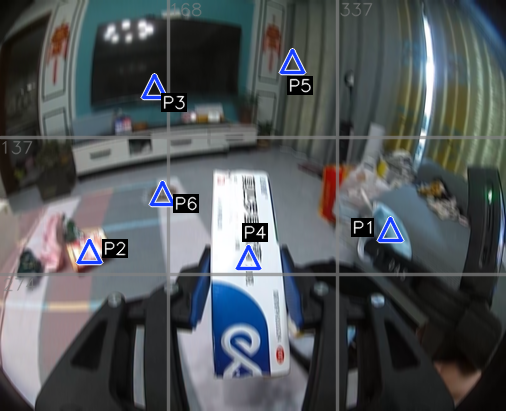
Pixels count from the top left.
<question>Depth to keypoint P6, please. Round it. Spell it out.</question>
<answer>fifty-three centimetres</answer>
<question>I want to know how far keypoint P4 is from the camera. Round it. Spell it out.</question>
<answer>eleven centimetres</answer>
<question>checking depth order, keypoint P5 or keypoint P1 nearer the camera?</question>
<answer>keypoint P1</answer>
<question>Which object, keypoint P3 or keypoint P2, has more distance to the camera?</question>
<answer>keypoint P3</answer>
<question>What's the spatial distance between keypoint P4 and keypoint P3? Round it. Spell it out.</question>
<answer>two hundred seventeen centimetres</answer>
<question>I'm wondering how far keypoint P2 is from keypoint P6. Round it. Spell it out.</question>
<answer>twenty-nine centimetres</answer>
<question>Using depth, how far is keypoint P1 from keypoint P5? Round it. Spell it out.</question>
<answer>two hundred eighty-four centimetres</answer>
